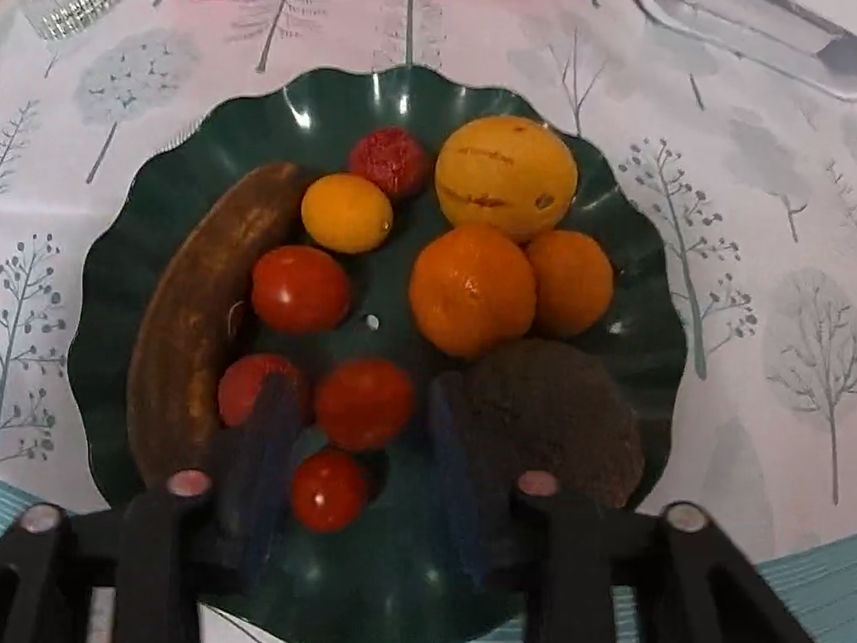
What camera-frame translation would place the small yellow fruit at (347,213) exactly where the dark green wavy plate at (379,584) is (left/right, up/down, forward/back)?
right: 1.1 centimetres; down: 12.6 centimetres; back: 4.2 centimetres
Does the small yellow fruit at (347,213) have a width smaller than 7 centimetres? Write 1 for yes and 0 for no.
1
